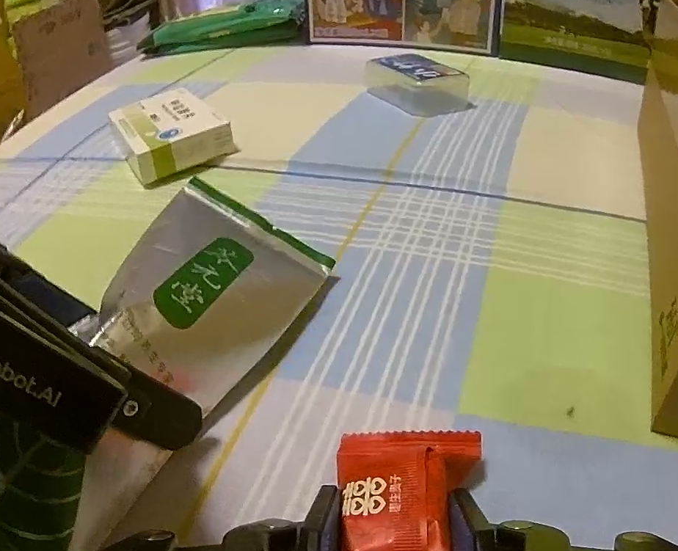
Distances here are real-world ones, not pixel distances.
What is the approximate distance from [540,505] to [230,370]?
0.407 feet

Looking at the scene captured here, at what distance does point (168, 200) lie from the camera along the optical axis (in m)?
0.349

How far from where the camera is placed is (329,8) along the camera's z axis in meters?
0.598

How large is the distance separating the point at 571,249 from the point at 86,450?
0.251 m

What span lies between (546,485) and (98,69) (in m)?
1.508

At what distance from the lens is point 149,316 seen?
0.635 ft

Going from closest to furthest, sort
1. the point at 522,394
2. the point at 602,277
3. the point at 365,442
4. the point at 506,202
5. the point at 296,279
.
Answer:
the point at 365,442
the point at 522,394
the point at 296,279
the point at 602,277
the point at 506,202

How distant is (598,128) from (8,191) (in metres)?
0.491

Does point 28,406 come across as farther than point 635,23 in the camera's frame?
No

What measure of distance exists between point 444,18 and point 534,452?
0.528 metres

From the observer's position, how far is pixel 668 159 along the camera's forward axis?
0.252 m

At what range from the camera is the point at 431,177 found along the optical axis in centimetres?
34.6

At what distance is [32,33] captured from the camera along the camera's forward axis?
3.368ft

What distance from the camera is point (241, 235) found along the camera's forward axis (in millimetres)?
225

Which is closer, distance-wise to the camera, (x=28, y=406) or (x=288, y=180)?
(x=28, y=406)

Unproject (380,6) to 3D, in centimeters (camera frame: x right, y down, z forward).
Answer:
(4.0, -31.1, 58.0)

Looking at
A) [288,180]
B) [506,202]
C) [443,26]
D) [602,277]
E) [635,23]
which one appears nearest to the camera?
[602,277]

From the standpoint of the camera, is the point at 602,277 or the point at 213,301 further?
the point at 602,277

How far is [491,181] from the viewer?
0.340 m

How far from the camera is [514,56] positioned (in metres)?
0.561

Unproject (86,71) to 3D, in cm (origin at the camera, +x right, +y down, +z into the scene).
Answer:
(-66.1, -55.4, 126.8)

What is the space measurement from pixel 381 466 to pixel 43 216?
323mm

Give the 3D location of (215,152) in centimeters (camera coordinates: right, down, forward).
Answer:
(-8.9, -9.0, 38.5)
